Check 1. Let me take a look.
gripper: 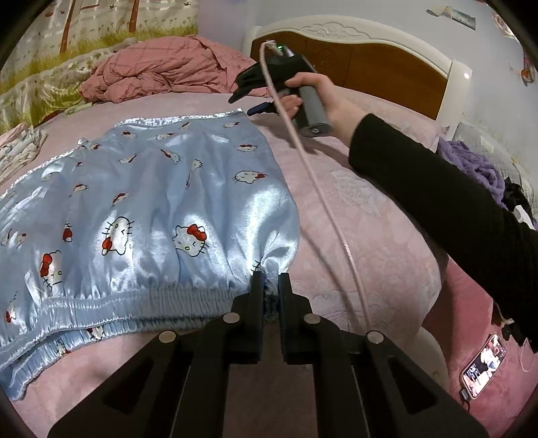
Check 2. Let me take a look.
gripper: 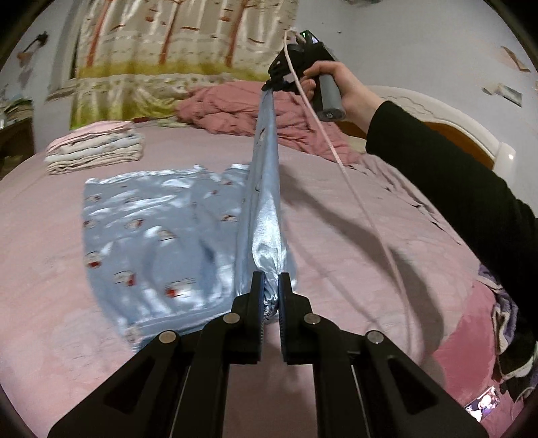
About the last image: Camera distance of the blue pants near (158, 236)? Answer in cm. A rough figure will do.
24 cm
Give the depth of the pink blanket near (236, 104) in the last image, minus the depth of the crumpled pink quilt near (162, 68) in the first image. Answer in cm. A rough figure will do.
29 cm
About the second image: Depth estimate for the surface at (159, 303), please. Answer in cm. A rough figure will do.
16 cm
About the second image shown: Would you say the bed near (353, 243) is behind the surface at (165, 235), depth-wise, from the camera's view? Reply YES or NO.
YES
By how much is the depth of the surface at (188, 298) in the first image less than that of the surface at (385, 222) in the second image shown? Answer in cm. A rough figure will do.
31 cm
